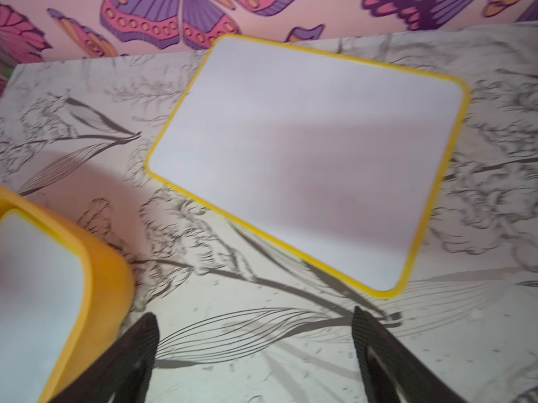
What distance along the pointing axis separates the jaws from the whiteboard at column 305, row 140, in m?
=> 0.183
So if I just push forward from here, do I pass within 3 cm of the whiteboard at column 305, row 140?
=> No.
